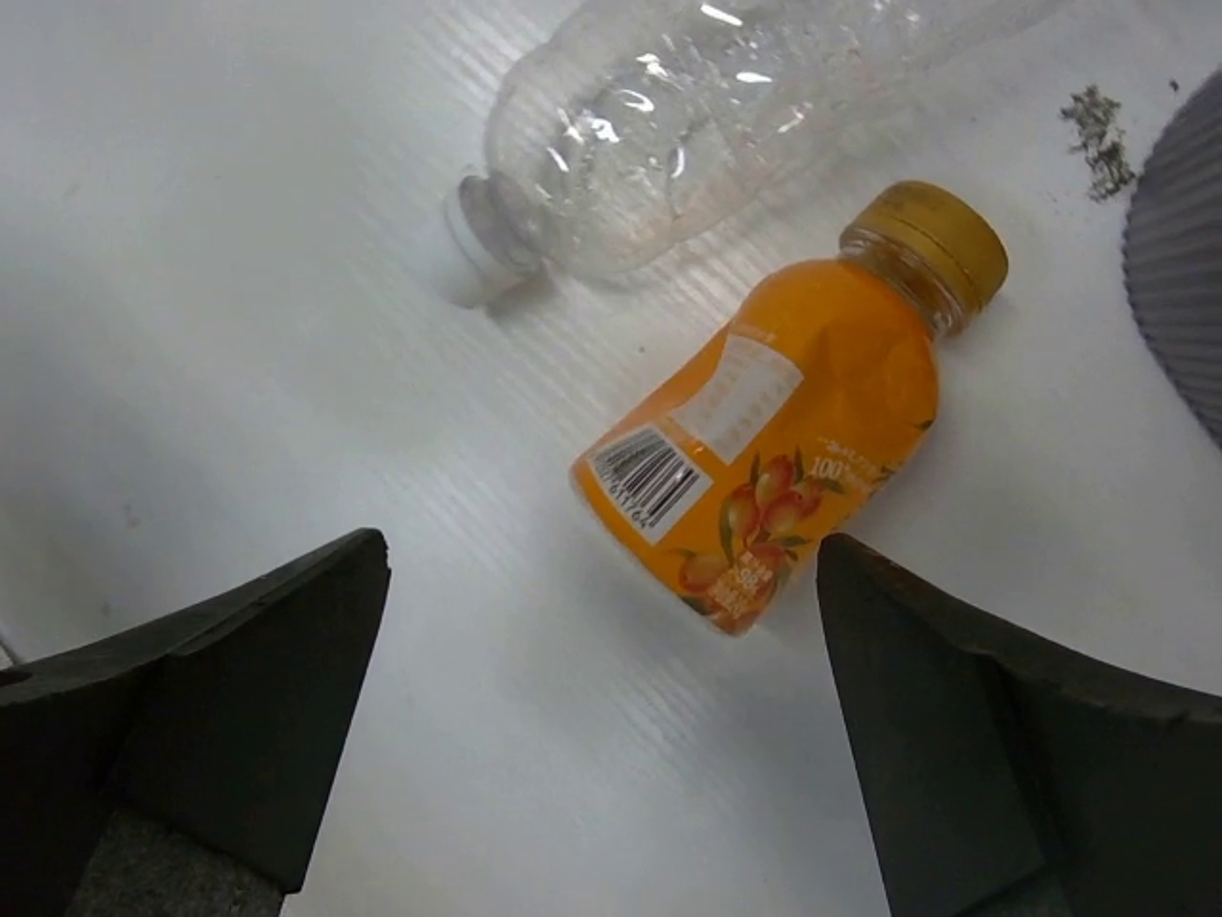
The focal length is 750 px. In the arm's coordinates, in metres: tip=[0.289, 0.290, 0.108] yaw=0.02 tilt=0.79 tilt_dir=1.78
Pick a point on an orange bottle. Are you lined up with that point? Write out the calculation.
Orange bottle: at (799, 409)
Where the gripper would land if lowered straight down: (620, 528)
Error right in the image ~ 0.039 m
Error up in the image ~ 0.027 m
Image right, in the arm's axes = (cos(yaw), sin(yaw)) = (cos(0.02), sin(0.02)) = (1.000, 0.020)
Image up, in the arm's axes = (-sin(yaw), cos(yaw)) = (-0.020, 1.000)
Move = error right * image right + error up * image up = 0.039 * (1.000, 0.020) + 0.027 * (-0.020, 1.000) = (0.038, 0.028) m
New position = tip + move = (0.289, 0.290) + (0.038, 0.028) = (0.327, 0.318) m
Length of the move = sqrt(0.038**2 + 0.028**2) = 0.047 m
Lined up (within 0.02 m)? 0.047 >= 0.02, so no
